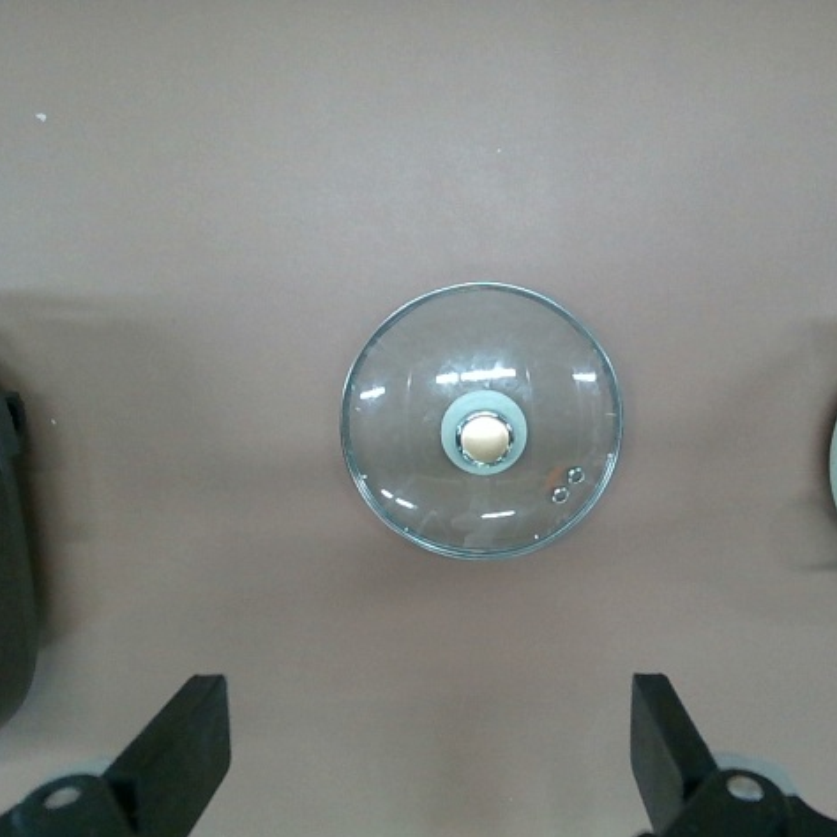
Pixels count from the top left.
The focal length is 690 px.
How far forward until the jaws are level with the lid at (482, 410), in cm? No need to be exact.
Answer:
39 cm
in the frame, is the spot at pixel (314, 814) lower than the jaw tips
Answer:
yes
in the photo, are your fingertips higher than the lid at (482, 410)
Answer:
no
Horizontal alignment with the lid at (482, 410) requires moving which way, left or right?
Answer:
right
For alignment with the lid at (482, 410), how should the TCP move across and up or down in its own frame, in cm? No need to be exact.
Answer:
2 cm to the right; 5 cm up
